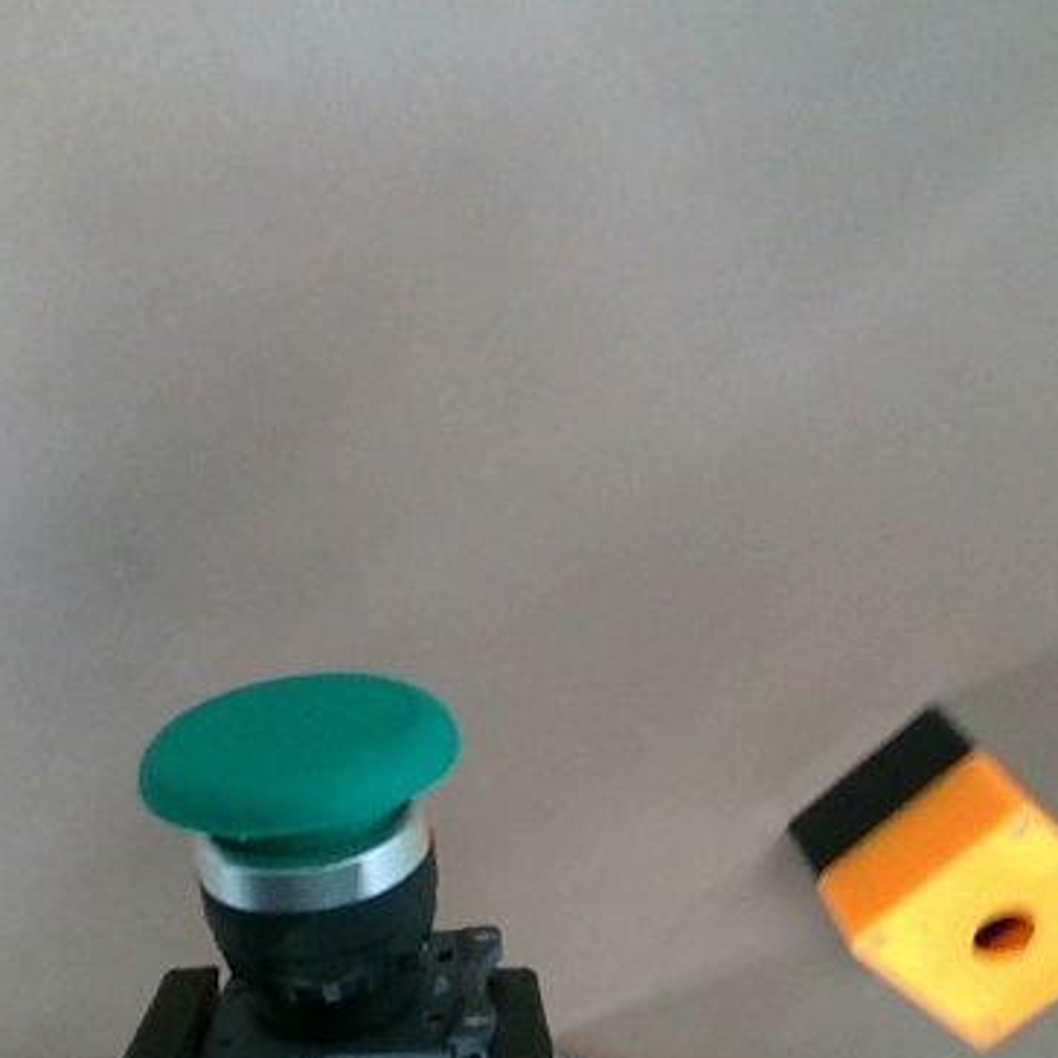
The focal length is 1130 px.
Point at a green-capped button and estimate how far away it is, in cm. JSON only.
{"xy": [295, 765], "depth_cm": 13.3}
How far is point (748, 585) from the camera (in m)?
0.37
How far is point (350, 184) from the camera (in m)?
0.31
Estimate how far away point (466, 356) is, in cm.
33.2
